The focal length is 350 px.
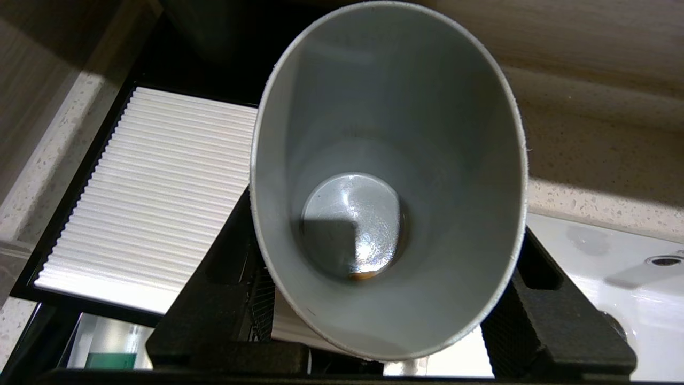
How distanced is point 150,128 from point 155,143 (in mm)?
13

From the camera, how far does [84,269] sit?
20.1cm

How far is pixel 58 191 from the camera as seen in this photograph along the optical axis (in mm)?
249

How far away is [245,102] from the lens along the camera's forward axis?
0.801 ft

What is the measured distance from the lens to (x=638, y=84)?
0.290m

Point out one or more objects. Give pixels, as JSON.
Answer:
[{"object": "cup", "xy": [387, 176]}]

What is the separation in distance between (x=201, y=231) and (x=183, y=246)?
0.043 ft

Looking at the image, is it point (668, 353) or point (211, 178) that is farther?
point (668, 353)

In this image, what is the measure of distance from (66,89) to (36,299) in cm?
16.4

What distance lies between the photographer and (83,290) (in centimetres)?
19.7

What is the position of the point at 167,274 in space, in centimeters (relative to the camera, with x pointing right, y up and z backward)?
(-10.2, -4.4, -20.2)

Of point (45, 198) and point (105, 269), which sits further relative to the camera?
point (45, 198)

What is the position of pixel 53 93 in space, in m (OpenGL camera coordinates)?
(-0.214, 0.078, -0.256)

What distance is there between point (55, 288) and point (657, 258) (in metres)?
0.493

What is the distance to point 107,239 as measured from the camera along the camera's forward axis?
0.683ft

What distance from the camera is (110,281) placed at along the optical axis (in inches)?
7.83

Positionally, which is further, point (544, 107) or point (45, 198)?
point (544, 107)

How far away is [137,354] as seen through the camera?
212 mm
